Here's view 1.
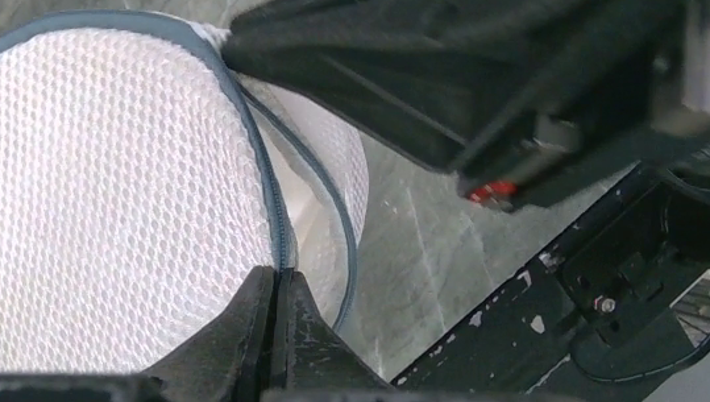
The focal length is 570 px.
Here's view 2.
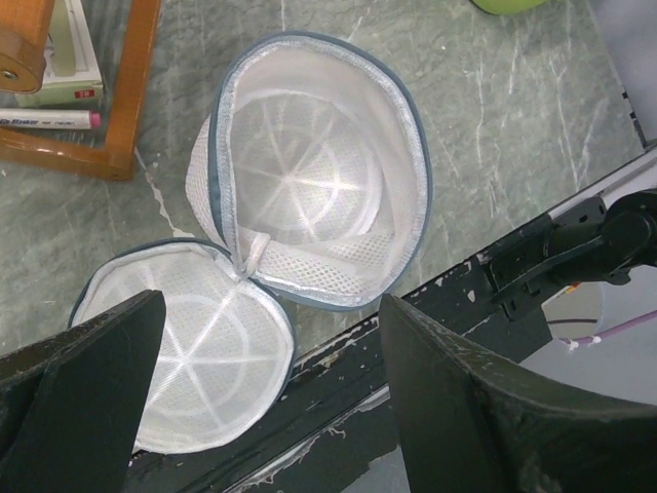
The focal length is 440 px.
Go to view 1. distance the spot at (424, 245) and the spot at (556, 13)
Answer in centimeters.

25.7 cm

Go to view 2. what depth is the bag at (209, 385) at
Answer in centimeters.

30.8 cm

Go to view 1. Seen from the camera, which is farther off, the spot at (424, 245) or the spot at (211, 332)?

the spot at (424, 245)

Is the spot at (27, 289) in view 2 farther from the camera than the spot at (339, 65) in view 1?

yes

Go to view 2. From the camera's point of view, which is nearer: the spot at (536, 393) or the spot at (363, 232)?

the spot at (536, 393)

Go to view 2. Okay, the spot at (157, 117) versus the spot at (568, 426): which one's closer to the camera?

the spot at (568, 426)

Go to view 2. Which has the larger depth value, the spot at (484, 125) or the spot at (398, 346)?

the spot at (484, 125)

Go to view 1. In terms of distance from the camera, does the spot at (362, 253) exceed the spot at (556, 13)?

yes

